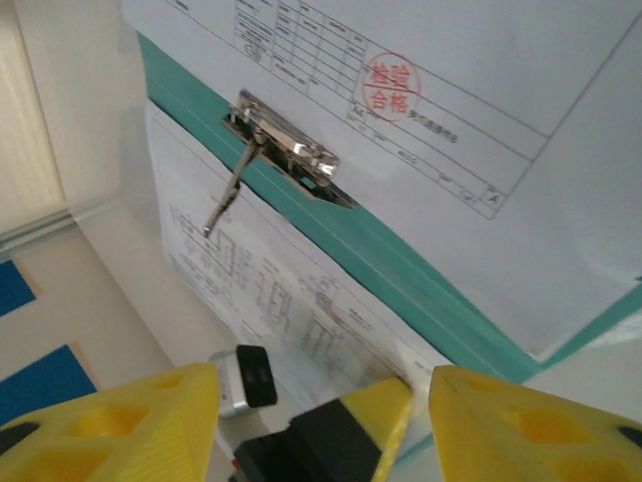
Query: Tell me the along-axis distance from the gripper's tips to the open folder located at (401, 259). Use cm.
Result: 9.6
Query: TCP to the files located at (502, 201), side/vertical/depth components, in cm?
Result: right 6.2, then up 2.3, then forward 6.1
Query: If the hand keeps moving straight where it points, how far until the fingertips are level with the metal clip located at (286, 151), in cm?
Result: 14.0
Query: Tell me the sideways distance I'd have to cover to line up with the metal clip located at (286, 151). Use cm.
Result: left 2.0
